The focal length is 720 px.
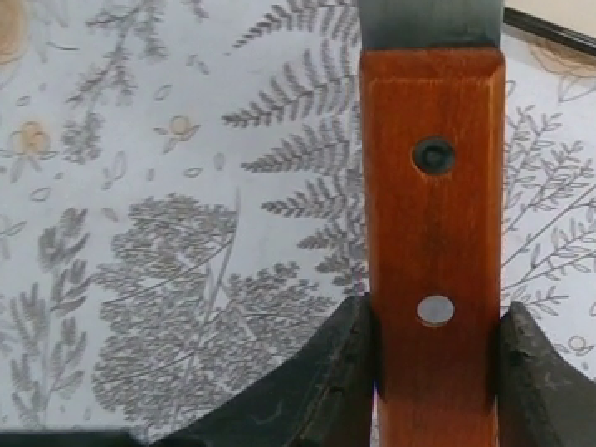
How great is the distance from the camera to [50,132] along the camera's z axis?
0.32 metres

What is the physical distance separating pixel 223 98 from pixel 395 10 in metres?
0.19

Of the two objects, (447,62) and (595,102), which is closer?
(447,62)

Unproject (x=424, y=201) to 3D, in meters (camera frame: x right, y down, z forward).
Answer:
(0.021, -0.004, 0.118)

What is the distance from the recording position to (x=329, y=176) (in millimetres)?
283

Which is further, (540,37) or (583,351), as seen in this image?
(583,351)

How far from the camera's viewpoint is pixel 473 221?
11.8cm

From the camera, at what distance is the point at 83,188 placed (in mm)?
318

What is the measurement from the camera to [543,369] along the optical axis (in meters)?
0.10

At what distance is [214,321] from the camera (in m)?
0.31

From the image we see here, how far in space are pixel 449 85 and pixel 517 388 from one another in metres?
0.05

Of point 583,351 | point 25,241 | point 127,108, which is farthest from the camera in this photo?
point 25,241

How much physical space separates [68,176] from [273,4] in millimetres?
113

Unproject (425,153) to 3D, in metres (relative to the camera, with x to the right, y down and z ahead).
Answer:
(0.021, -0.011, 0.114)

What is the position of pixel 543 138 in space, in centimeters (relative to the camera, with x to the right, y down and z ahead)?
(9.1, -3.2, 25.4)

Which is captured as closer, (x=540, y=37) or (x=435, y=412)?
(x=435, y=412)

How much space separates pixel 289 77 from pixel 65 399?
0.18 m

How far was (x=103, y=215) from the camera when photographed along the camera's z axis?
1.042 feet

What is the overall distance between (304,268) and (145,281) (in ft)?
0.23

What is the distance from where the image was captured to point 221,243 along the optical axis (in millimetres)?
303

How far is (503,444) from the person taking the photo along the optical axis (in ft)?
0.36

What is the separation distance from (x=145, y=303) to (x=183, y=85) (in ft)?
0.30

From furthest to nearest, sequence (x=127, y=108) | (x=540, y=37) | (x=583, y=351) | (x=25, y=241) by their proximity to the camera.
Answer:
(x=25, y=241) > (x=127, y=108) > (x=583, y=351) > (x=540, y=37)
